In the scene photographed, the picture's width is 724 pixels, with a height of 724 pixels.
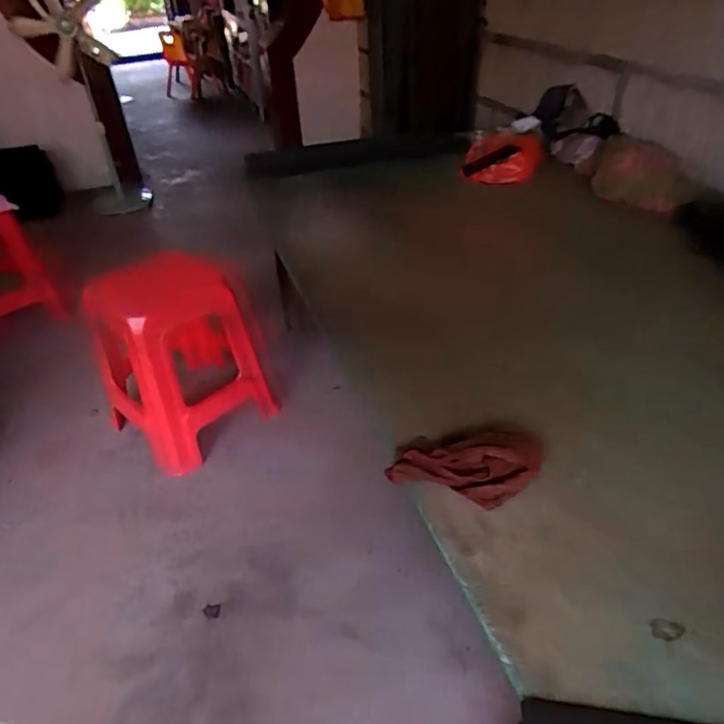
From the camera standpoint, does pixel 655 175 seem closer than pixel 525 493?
No

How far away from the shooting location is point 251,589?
4.069ft

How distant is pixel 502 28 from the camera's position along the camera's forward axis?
7.654 ft

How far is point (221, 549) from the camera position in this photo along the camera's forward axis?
52.17 inches

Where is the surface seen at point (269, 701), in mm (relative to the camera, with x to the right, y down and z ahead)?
(-170, 621, 1055)

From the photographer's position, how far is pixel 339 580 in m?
1.249

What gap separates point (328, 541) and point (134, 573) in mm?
437

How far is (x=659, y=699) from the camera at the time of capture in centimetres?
51.2

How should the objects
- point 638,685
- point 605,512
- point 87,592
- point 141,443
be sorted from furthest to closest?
point 141,443 → point 87,592 → point 605,512 → point 638,685

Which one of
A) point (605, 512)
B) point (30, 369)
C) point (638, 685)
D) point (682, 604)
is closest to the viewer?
point (638, 685)

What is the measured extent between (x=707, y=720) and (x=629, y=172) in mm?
1306

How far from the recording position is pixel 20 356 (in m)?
1.848

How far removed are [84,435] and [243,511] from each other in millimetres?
565

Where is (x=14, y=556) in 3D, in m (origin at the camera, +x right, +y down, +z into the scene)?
(-0.805, 0.452, 1.336)

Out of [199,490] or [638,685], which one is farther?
[199,490]

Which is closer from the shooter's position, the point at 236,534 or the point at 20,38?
the point at 236,534

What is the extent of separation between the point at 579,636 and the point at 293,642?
743 mm

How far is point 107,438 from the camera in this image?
1618 millimetres

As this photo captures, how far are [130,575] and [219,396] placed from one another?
18.13 inches

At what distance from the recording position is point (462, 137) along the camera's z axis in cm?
192.2

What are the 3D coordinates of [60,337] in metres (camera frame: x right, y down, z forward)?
(-0.987, -0.081, 1.888)

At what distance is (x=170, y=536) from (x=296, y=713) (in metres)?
0.517

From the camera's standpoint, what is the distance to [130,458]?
61.92 inches
